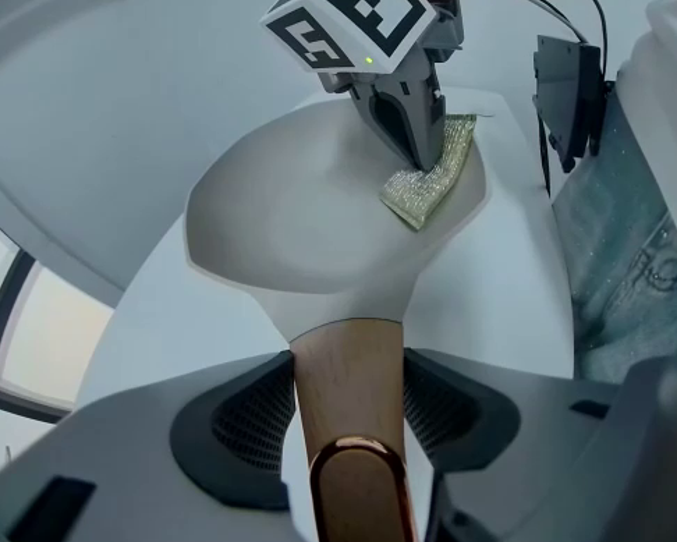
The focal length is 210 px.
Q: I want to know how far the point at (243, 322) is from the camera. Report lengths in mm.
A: About 225 mm
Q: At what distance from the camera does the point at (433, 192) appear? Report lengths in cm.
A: About 18.8 cm
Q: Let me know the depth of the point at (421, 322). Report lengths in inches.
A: About 7.2 in
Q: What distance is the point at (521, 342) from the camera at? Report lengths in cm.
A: About 15.0 cm
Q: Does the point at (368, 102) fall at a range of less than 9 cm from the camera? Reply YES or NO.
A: NO
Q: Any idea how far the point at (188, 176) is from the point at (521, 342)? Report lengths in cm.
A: About 151.5 cm
